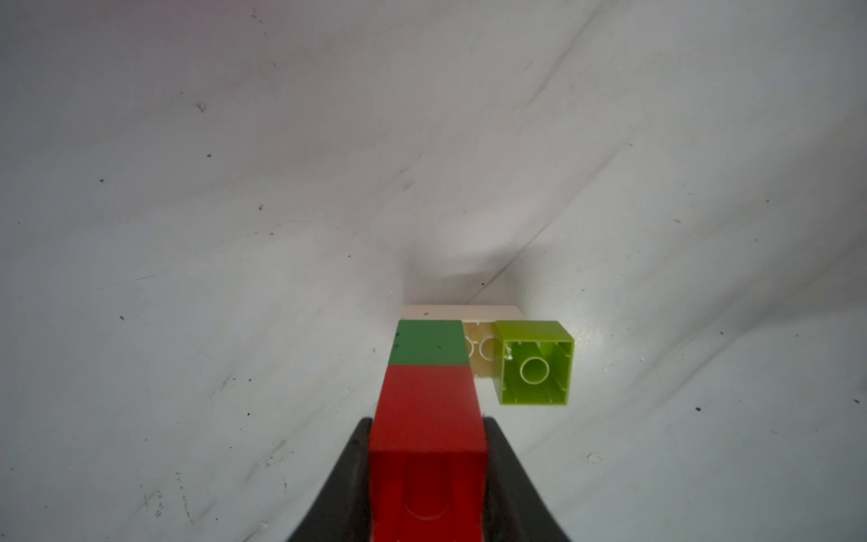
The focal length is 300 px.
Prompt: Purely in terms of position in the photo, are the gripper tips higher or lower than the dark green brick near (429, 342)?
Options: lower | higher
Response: lower

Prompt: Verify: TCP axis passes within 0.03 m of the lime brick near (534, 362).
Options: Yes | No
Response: No

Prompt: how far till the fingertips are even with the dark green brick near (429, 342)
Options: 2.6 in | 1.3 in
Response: 1.3 in

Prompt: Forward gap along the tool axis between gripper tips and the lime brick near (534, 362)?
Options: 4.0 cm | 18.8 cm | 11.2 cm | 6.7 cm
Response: 4.0 cm

